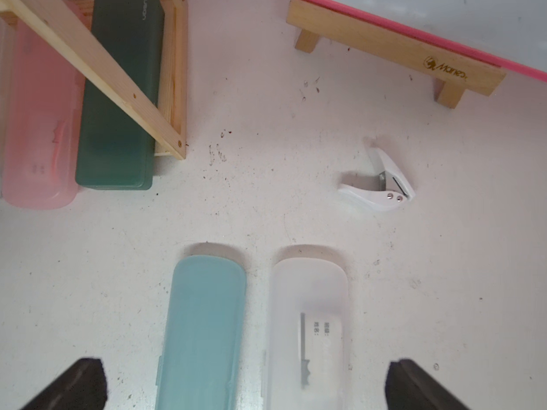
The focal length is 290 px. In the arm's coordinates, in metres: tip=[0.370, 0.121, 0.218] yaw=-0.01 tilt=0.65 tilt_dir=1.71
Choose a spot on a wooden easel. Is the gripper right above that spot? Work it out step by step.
Wooden easel: pixel (464, 73)
Going straight down, the gripper lands at: (273, 301)
Gap right in the picture ~ 0.166 m
Gap up in the picture ~ 0.186 m
Picture right, in the arm's axes = (cos(yaw), sin(yaw)) = (cos(-0.01), sin(-0.01)) = (1.000, -0.010)
Picture up, in the arm's axes = (-sin(yaw), cos(yaw)) = (0.010, 1.000)
Move = gap right * picture right + gap up * picture up = 0.166 * (1.000, -0.010) + 0.186 * (0.010, 1.000) = (0.168, 0.184) m
New position = tip + move = (0.370, 0.121) + (0.168, 0.184) = (0.538, 0.305) m
Distance to move = sqrt(0.168**2 + 0.184**2) = 0.249 m
Lined up (within 0.02 m)? 0.249 >= 0.02, so no
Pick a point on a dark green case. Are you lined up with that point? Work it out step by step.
Dark green case: pixel (128, 15)
Going straight down, the gripper lands at: (273, 301)
Gap right in the picture ~ -0.147 m
Gap up in the picture ~ 0.269 m
Picture right, in the arm's axes = (cos(yaw), sin(yaw)) = (cos(-0.01), sin(-0.01)) = (1.000, -0.010)
Picture up, in the arm's axes = (-sin(yaw), cos(yaw)) = (0.010, 1.000)
Move = gap right * picture right + gap up * picture up = -0.147 * (1.000, -0.010) + 0.269 * (0.010, 1.000) = (-0.144, 0.270) m
New position = tip + move = (0.370, 0.121) + (-0.144, 0.270) = (0.226, 0.391) m
Distance to move = sqrt((-0.144)**2 + 0.270**2) = 0.306 m
Lined up (within 0.02 m)? 0.306 >= 0.02, so no
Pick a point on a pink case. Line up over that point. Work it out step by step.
Pink case: pixel (46, 92)
Going straight down, the gripper lands at: (273, 301)
Gap right in the picture ~ -0.239 m
Gap up in the picture ~ 0.200 m
Picture right, in the arm's axes = (cos(yaw), sin(yaw)) = (cos(-0.01), sin(-0.01)) = (1.000, -0.010)
Picture up, in the arm's axes = (-sin(yaw), cos(yaw)) = (0.010, 1.000)
Move = gap right * picture right + gap up * picture up = -0.239 * (1.000, -0.010) + 0.200 * (0.010, 1.000) = (-0.237, 0.202) m
New position = tip + move = (0.370, 0.121) + (-0.237, 0.202) = (0.133, 0.323) m
Distance to move = sqrt((-0.237)**2 + 0.202**2) = 0.311 m
Lined up already (within 0.02 m)? 0.311 >= 0.02, so no
